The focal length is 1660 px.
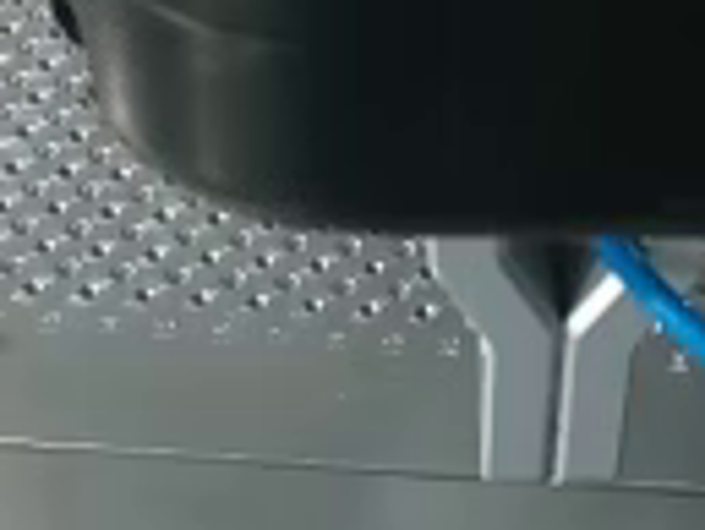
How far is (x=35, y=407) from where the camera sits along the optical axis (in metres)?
0.56

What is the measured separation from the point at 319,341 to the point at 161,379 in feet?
0.18

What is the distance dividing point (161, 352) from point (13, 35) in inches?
7.34

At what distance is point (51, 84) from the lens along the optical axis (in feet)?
2.20

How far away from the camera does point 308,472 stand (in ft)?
1.76

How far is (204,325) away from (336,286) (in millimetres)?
49

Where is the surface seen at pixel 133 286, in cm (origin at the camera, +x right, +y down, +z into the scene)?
(-7.8, 0.8, 59.5)

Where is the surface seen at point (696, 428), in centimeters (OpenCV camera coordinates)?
(11.5, 5.5, 54.7)

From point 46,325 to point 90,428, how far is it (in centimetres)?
5.0

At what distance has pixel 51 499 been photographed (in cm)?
53.1

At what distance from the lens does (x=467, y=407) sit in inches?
21.82

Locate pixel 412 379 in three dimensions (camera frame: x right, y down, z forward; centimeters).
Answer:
(2.0, 3.9, 56.4)

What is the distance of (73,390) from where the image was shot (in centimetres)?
56.2

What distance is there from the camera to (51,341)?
0.58 meters

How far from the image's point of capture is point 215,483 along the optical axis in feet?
1.75

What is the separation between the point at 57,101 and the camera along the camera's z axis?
66.4 centimetres
